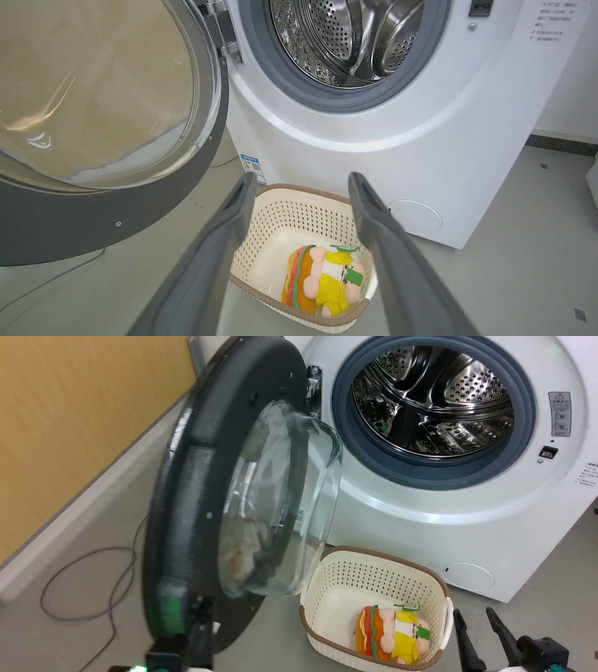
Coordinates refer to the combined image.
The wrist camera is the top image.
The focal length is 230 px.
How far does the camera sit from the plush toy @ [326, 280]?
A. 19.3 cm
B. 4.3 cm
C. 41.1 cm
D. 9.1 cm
C. 41.1 cm
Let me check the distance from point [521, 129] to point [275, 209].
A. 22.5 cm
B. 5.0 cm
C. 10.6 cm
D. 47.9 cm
D. 47.9 cm
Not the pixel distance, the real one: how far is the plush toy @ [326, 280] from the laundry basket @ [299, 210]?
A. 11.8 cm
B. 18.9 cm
B. 18.9 cm
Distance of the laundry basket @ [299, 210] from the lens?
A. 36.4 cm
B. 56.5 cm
B. 56.5 cm
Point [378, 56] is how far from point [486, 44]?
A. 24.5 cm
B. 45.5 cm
B. 45.5 cm
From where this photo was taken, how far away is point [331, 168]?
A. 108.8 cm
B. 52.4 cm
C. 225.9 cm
B. 52.4 cm
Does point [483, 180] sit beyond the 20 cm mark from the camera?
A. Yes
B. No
A. Yes
